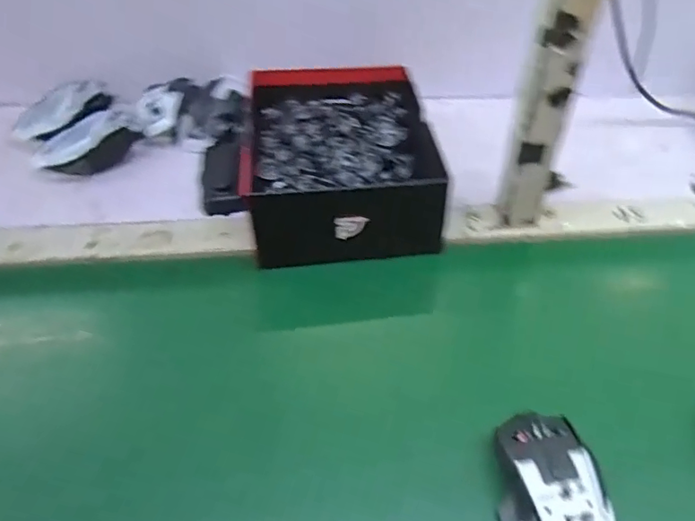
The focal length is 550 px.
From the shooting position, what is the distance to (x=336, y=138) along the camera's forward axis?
2.153ft

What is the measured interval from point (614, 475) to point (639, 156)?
0.438m

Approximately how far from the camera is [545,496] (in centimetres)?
34.7

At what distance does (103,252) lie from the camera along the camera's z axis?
555 millimetres

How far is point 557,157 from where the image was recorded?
2.507 ft

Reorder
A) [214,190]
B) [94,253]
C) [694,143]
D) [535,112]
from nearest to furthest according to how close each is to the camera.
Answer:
1. [535,112]
2. [94,253]
3. [214,190]
4. [694,143]

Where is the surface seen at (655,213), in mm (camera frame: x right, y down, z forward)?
(346, -53, 579)

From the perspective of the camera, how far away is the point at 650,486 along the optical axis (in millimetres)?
517

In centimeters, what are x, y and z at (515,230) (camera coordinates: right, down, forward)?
(18.1, -3.2, 57.2)

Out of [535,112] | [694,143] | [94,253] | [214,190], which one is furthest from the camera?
[694,143]

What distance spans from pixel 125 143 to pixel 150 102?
2.23 inches

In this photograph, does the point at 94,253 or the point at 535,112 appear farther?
the point at 94,253

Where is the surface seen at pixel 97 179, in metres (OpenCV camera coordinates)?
(-0.285, -0.094, 0.664)

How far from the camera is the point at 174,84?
27.06 inches

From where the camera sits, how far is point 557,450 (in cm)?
36.9

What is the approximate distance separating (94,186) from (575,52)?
1.770ft

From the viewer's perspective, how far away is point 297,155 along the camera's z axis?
637 mm

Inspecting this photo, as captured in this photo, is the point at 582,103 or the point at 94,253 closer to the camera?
the point at 94,253

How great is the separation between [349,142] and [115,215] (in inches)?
11.52

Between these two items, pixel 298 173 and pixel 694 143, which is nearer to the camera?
pixel 298 173

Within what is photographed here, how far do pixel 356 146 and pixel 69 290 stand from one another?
0.383m

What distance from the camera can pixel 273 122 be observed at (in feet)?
2.162

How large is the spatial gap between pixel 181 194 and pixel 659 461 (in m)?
0.619
